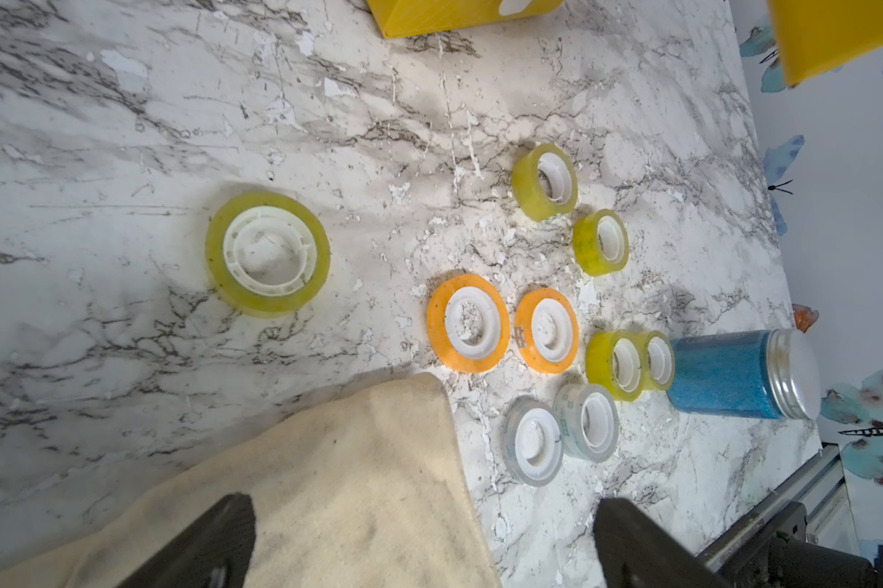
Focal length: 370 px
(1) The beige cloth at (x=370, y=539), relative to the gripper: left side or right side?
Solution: Left.
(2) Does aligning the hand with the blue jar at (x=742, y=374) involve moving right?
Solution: Yes.
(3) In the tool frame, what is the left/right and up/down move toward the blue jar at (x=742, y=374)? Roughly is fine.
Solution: Right by 9 inches and down by 3 inches.
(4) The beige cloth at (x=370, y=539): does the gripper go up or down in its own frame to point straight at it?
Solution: Down.
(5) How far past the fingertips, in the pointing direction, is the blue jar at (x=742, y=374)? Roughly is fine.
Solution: About 6 inches.
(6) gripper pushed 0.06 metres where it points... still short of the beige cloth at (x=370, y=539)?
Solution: No.
